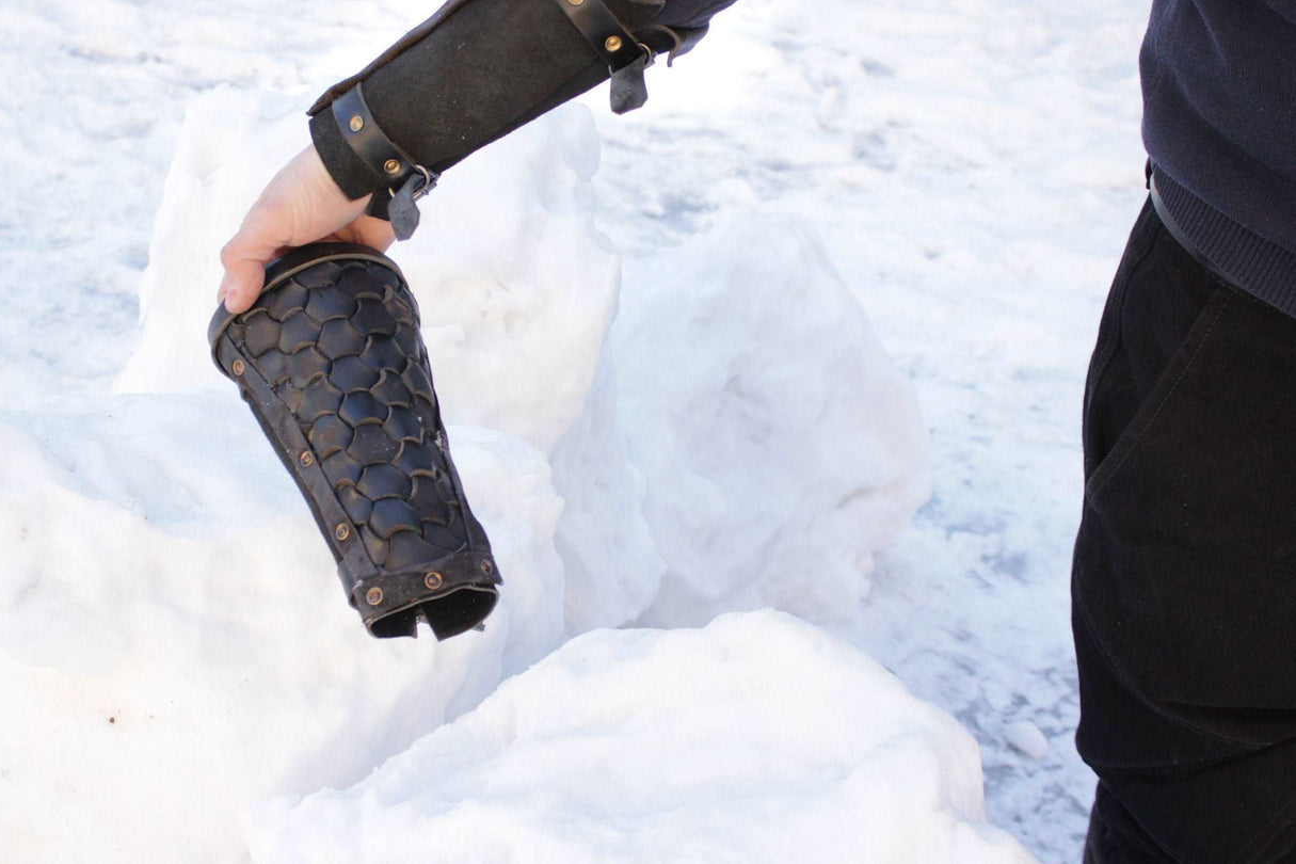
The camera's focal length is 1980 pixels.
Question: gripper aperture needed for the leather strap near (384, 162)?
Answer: around 21 millimeters

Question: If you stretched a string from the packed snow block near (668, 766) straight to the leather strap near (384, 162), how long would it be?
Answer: around 377 millimeters

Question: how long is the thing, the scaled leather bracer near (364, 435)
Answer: around 238 millimeters

